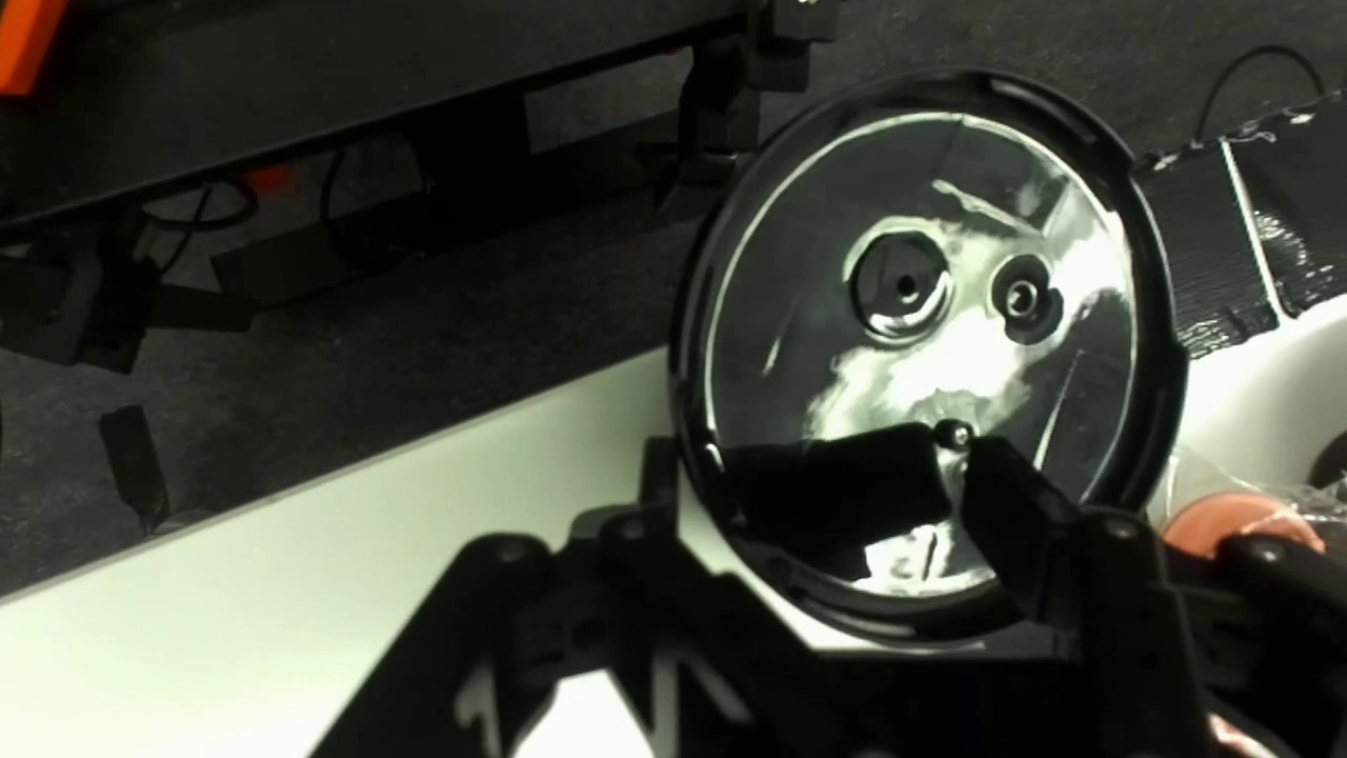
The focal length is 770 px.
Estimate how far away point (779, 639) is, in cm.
9.0
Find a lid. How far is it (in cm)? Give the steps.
Position in the image: (928, 293)
Opposite edges: (869, 85), (977, 629)
Size in the image = sqrt((977 - 869)**2 + (629 - 85)**2) = 555 px
True size ~ 11.4 cm
Distance = focal length * true size / size in the image = 770 * 11.4 / 555 = 15.8 cm
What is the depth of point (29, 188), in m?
0.188
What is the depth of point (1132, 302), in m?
0.173
